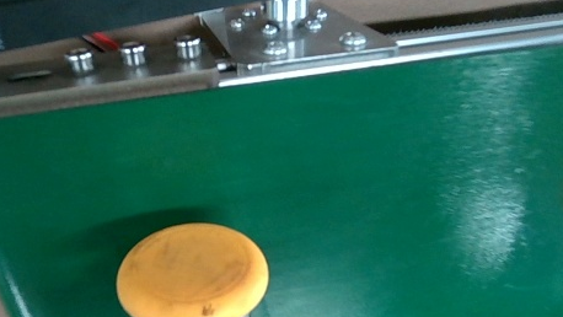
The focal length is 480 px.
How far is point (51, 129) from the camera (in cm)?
12.5
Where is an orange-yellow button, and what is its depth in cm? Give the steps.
Position in the image: (191, 278)
Endpoints: (117, 278), (267, 278)
Size in the image = 267 - 117 = 150 px
Real size ~ 3.9 cm
Depth = focal length * real size / size in the image = 480 * 3.9 / 150 = 12.5 cm
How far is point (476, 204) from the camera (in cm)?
17.8
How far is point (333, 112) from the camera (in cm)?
14.2
